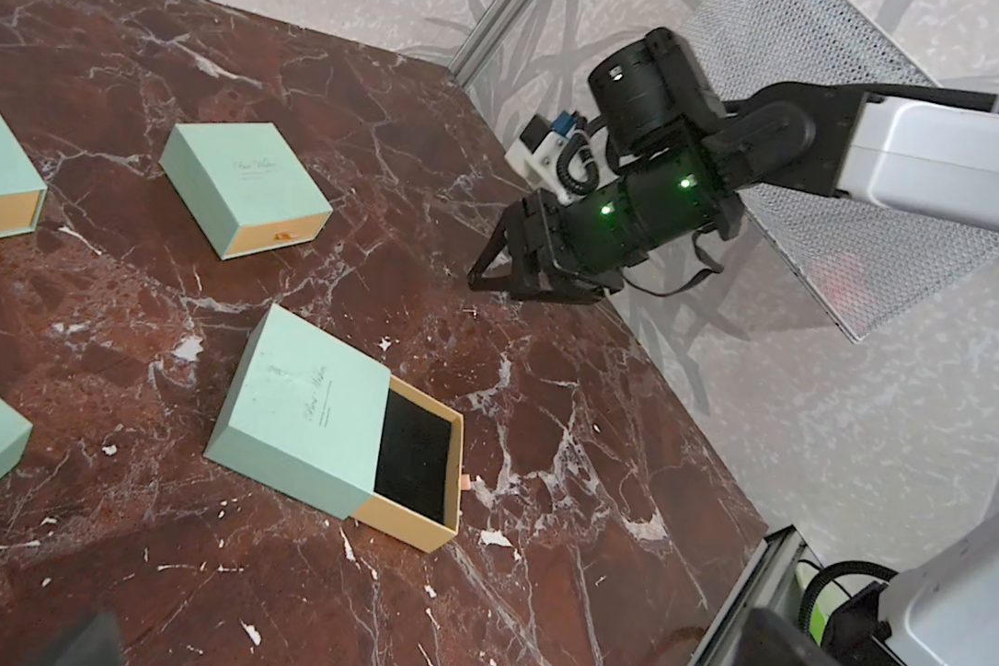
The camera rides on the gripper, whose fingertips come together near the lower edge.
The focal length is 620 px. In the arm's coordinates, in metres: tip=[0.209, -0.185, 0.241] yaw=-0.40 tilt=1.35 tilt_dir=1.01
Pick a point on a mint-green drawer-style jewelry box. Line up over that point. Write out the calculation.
Mint-green drawer-style jewelry box: at (248, 190)
Going straight down, the gripper lands: below the image
Gap right in the image ≈ -0.018 m
Gap up in the image ≈ 0.336 m
Image right, in the arm's axes = (cos(yaw), sin(yaw)) = (cos(-0.40), sin(-0.40)) = (0.921, -0.389)
Image up, in the arm's axes = (-sin(yaw), cos(yaw)) = (0.389, 0.921)
Move = gap right · image right + gap up · image up = -0.018 · (0.921, -0.389) + 0.336 · (0.389, 0.921) = (0.114, 0.316) m
Goal = tip + move = (0.209, -0.185) + (0.114, 0.316) = (0.323, 0.131) m
Length of the move = √(0.114² + 0.316²) = 0.336 m
Already lined up (within 0.02 m)? 0.336 ≥ 0.02, so no
